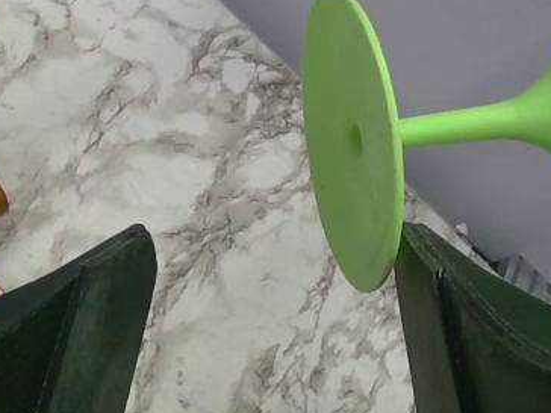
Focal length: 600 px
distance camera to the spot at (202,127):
647 mm.
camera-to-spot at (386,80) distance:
116 mm.
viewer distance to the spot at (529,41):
610 mm.
